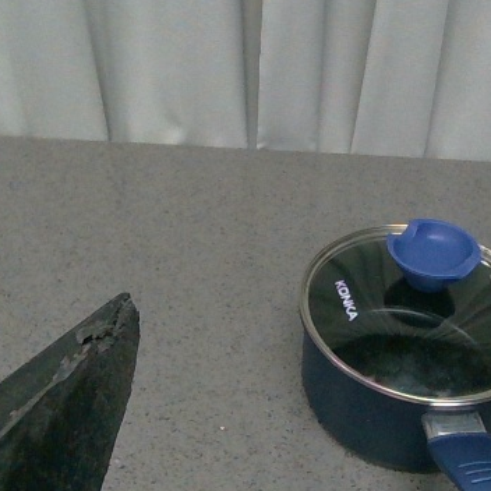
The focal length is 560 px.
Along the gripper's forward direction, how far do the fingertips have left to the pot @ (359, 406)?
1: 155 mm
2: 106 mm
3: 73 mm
1
